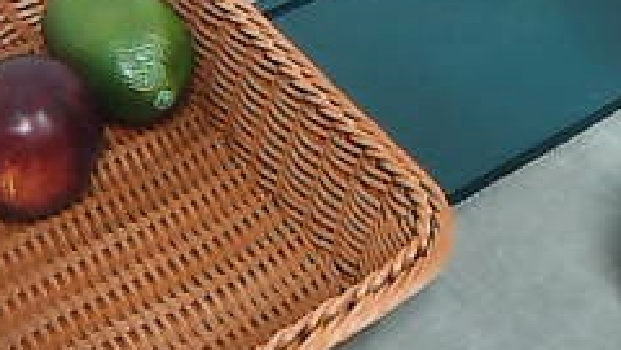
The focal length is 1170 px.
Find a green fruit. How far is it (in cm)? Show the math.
Pixel: (107, 24)
Edges: (83, 78), (165, 3)
Span in the image = sqrt((165 - 83)^2 + (78 - 3)^2) = 111 px
Actual span: about 4.9 cm
Distance from the camera = focal length * actual span / span in the image = 1170 * 4.9 / 111 = 51.6 cm
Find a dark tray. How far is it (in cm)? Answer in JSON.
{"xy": [508, 24], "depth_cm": 61.1}
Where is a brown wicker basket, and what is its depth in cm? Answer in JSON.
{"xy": [249, 226], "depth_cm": 50.9}
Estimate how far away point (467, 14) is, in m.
0.61
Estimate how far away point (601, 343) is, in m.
0.49
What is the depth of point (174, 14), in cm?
52.8
